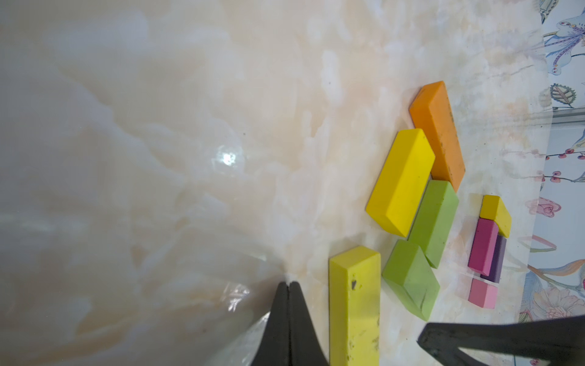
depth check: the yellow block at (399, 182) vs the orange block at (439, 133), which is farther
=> The orange block.
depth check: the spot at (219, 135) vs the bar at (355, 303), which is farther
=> The bar at (355, 303).
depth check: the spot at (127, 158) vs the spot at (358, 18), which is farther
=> The spot at (358, 18).
